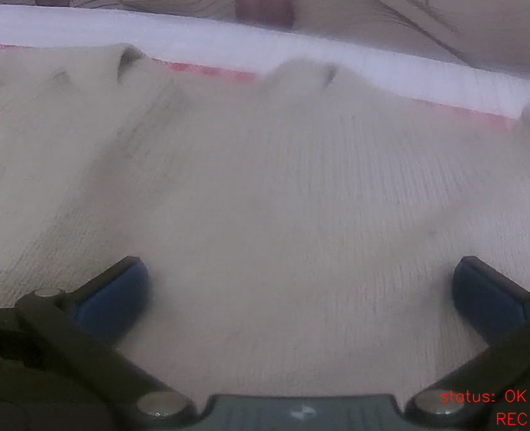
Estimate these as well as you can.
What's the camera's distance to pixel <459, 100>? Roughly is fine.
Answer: 12 in.
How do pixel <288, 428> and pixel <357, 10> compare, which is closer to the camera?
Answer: Pixel <288, 428>.
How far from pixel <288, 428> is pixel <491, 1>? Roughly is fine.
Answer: 15 in.
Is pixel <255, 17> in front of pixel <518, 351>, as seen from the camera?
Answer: Nope.
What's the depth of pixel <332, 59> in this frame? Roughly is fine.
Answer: 13 in.
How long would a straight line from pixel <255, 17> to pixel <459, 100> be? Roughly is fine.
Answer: 8 in.
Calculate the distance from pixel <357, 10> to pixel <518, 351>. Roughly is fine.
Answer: 14 in.
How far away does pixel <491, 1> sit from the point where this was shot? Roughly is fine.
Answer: 13 in.
